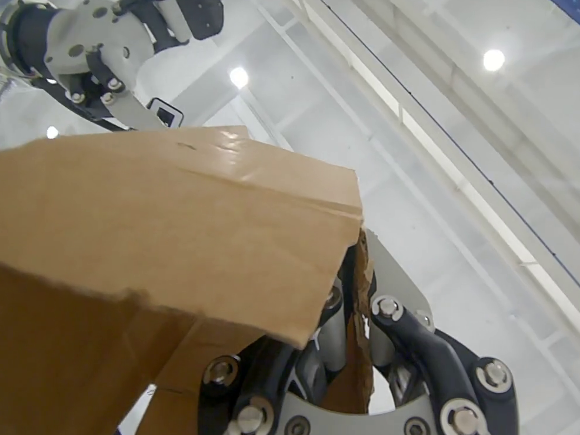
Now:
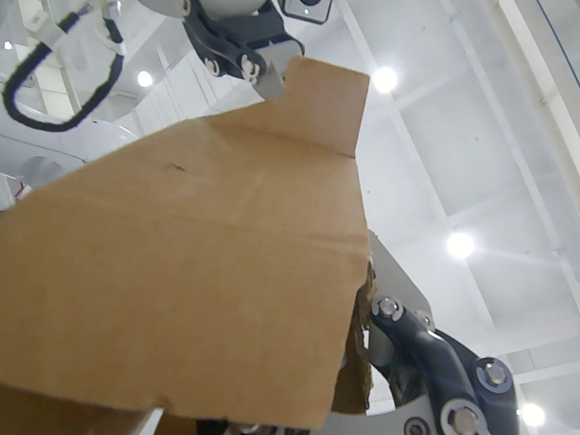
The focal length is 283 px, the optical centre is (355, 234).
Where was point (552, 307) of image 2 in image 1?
[528, 372]
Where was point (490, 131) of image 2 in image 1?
[423, 219]
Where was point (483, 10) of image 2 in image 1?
[393, 129]
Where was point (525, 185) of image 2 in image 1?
[465, 260]
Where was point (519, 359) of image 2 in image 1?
out of view
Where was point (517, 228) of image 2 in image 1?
[471, 300]
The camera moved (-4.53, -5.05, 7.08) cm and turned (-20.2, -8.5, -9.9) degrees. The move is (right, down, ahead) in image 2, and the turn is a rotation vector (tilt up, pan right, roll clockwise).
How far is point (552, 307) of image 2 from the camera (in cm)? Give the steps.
Same point in image 1: (528, 372)
Lens distortion: small
Corrected for the turn = (528, 372) rotated by (20.2, 8.5, 9.9) degrees = (547, 300)
Shift in y = 300 − 307 = -7 px, too small to triangulate
Estimated depth ≈ 429.5 cm
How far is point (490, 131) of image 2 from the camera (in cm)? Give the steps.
Same point in image 1: (423, 219)
Lens distortion: small
Corrected for the turn = (423, 219) rotated by (20.2, 8.5, 9.9) degrees = (488, 127)
Shift in y = 127 − 131 = -4 px, too small to triangulate
Estimated depth ≈ 441.9 cm
